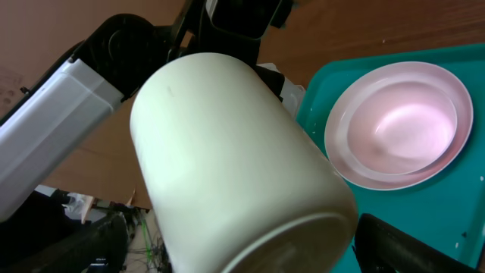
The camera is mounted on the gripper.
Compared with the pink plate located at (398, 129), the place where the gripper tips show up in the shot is lower.
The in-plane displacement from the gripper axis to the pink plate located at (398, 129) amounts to 212 mm to the right and 58 mm down.
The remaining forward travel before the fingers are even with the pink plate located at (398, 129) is 234 mm.
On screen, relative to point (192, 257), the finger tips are higher.
